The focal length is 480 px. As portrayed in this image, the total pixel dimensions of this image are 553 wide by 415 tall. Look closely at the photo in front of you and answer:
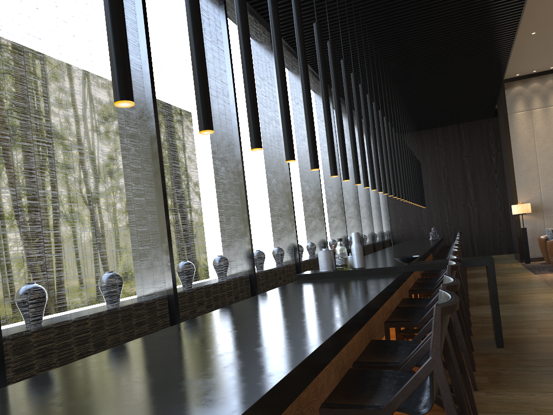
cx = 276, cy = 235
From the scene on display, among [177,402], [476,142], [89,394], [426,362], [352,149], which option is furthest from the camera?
[476,142]

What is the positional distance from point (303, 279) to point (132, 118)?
2.14 meters

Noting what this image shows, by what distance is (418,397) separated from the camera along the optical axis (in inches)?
74.0

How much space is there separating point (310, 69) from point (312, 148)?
525 cm

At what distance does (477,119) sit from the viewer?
537 inches

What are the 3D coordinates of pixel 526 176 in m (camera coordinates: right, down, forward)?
(5.62, -1.34, 10.76)

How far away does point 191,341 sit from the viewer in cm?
216

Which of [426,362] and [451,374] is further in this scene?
[451,374]

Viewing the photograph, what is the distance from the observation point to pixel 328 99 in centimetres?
388

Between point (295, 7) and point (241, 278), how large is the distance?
2569 mm

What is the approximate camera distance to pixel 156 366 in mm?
1758

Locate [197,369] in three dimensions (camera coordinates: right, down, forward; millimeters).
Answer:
(-269, 458, 1634)

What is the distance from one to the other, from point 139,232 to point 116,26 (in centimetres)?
242

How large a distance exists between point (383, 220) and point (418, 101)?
468 centimetres

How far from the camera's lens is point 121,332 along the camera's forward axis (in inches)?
123

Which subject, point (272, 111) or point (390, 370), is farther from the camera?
point (272, 111)

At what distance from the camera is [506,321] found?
5.02 meters

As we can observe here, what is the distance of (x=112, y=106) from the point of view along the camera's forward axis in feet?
10.8

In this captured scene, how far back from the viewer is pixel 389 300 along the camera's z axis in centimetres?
556

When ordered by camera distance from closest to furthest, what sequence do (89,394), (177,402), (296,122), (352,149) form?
(177,402) < (89,394) < (352,149) < (296,122)

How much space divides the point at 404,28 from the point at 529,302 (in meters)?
4.13

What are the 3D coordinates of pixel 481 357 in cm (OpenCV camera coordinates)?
(165, 97, 383)
